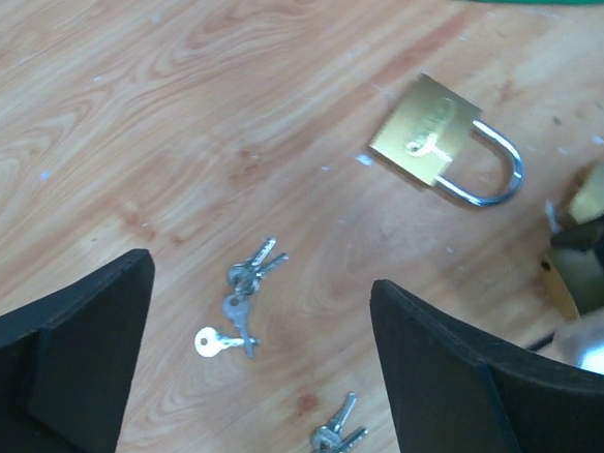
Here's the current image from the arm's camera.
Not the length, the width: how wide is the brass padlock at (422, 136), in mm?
62 mm
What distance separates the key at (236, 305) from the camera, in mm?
305 mm
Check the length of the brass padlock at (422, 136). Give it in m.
0.098 m
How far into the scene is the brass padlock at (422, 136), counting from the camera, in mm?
303 mm
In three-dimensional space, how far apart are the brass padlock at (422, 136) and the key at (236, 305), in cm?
17.1 cm
